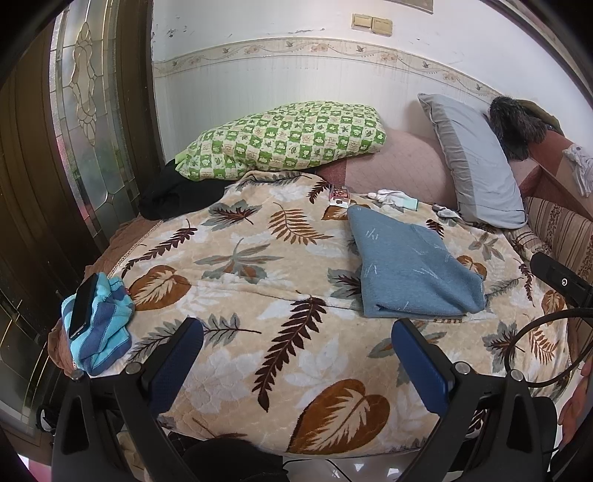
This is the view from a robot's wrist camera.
folded blue knit garment position in the image	(411, 263)
lens-to-spot at pixel (361, 240) distance (centimetres)	46
green checked pillow (x, y)	(285, 139)
the spot at pixel (279, 116) camera range (centimetres)	67
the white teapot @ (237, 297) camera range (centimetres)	white teapot not visible
Euclidean distance the grey pillow @ (474, 159) to the spot at pixel (175, 178) (centimetres)	100
